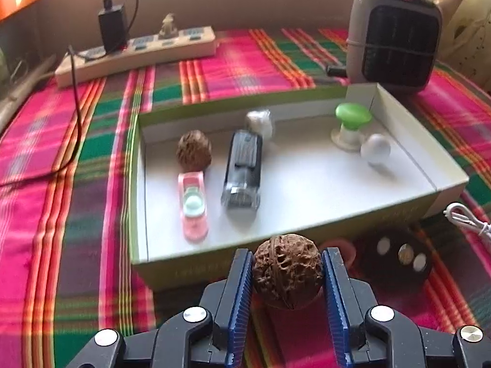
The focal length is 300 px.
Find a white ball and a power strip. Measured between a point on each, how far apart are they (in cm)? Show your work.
White ball: at (376, 150), depth: about 24.4 cm
Power strip: at (193, 42), depth: about 38.1 cm
Gap across the image: about 27.1 cm
Depth gap = 38.1 - 24.4 = 13.7 cm
Straight-line distance = sqrt(gap across the image^2 + depth gap^2) = sqrt(27.1^2 + 13.7^2) = 30.4 cm
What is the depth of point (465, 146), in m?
0.296
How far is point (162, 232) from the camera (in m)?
0.189
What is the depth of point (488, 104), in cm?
39.3
